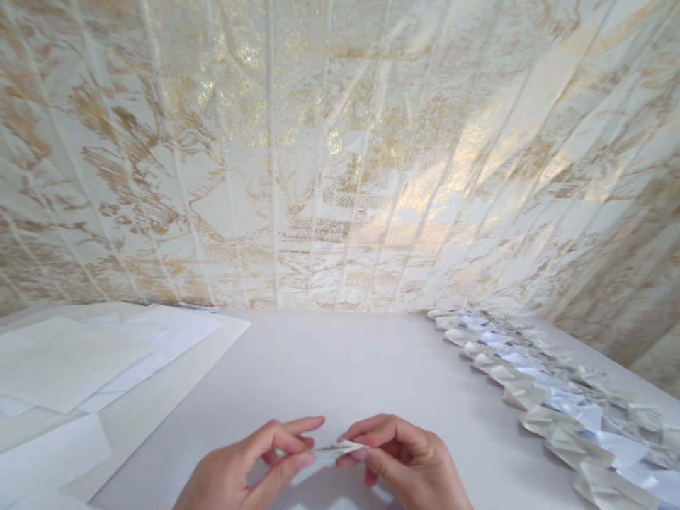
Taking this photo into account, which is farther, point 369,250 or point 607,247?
point 607,247

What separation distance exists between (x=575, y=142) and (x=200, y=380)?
774 millimetres

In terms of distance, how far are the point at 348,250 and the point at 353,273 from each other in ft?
0.25

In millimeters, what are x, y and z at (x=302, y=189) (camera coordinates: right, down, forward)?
(-58, -136, 355)

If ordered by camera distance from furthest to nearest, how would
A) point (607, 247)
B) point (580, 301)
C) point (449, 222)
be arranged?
point (580, 301)
point (607, 247)
point (449, 222)

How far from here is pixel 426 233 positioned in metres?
0.42

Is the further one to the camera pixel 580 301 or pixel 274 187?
pixel 580 301

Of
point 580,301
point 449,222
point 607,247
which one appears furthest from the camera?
point 580,301

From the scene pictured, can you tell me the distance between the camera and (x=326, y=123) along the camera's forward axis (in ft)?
1.02

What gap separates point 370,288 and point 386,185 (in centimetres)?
29.1

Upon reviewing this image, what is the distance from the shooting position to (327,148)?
327 millimetres

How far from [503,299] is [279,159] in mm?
681

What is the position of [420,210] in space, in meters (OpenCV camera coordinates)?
(0.141, -0.105, 0.387)

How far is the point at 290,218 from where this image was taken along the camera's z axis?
1.250 ft

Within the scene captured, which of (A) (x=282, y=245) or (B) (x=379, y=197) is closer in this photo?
(B) (x=379, y=197)

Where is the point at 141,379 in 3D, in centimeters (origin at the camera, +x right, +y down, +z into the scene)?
(-27.2, 22.7, 31.5)

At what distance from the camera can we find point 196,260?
420mm

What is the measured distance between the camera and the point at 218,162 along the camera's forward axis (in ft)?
1.09

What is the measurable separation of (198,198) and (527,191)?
0.57m

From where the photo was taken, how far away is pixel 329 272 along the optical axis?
0.46 m

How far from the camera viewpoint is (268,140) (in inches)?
12.53

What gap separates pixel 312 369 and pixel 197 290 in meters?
0.31

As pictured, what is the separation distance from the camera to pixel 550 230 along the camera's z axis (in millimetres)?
478
